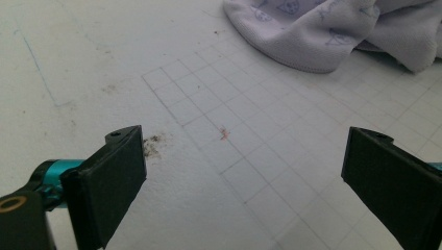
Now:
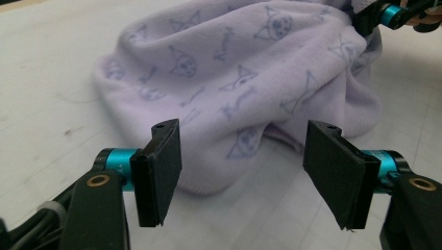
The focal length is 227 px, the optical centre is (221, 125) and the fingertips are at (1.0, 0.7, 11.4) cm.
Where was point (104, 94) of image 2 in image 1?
[229, 13]
